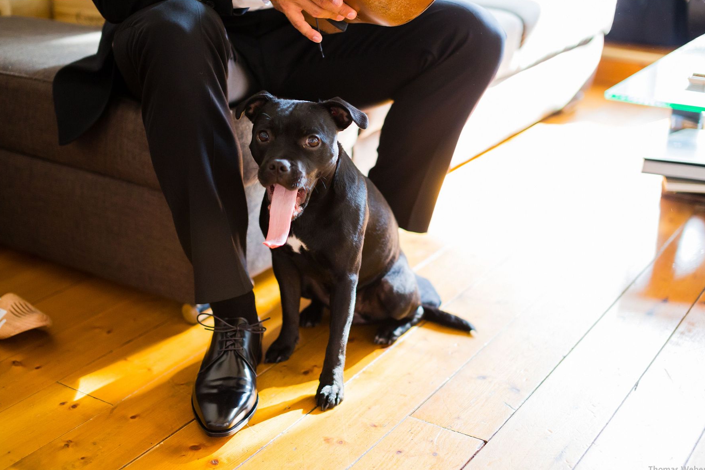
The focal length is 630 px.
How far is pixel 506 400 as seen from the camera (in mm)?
1386

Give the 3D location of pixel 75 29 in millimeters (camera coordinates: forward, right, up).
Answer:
(2249, -985, 729)

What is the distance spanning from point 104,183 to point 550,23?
2.15 m

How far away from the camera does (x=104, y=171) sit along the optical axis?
5.43ft

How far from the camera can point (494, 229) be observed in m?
2.27

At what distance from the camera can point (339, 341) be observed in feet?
4.54

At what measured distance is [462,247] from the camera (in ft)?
6.99

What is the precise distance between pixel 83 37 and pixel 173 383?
1.32 metres

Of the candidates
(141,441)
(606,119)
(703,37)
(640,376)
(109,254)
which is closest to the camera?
(141,441)

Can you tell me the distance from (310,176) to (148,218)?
600 millimetres

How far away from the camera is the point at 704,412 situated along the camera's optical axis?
4.43 ft

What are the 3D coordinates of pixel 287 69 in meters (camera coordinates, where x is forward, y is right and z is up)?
(1.62, -0.17, 0.42)

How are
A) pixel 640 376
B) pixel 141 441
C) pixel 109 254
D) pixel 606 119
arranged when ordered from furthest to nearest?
pixel 606 119 → pixel 109 254 → pixel 640 376 → pixel 141 441

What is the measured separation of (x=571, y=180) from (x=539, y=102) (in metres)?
0.65

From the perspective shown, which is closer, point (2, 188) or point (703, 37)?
point (2, 188)

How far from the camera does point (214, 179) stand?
135cm

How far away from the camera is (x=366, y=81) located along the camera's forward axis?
5.40 ft

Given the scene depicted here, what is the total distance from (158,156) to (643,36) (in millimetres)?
2072

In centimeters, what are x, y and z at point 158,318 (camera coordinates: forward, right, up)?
(168, -51, -22)

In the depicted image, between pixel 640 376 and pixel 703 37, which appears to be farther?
pixel 703 37

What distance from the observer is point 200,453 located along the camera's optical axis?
121cm

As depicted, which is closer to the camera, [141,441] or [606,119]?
[141,441]

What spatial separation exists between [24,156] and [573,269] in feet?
5.45
